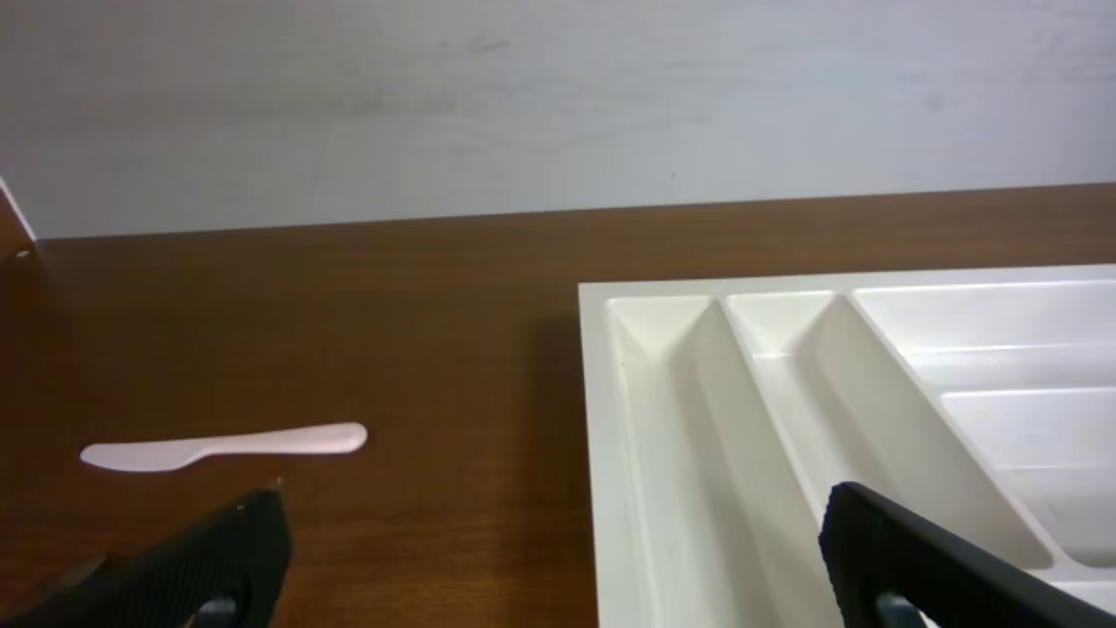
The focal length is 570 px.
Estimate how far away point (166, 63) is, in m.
0.53
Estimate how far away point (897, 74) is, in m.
0.56
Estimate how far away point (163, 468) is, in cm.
32.9
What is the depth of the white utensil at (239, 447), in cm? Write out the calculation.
Actual size ≈ 17.0 cm
Endpoints: (84, 461), (364, 437)
Apparent size = sqrt((364 - 84)^2 + (461 - 437)^2) = 281 px
Distance = focal length * actual size / apparent size = 570 * 17.0 / 281 = 34.5 cm
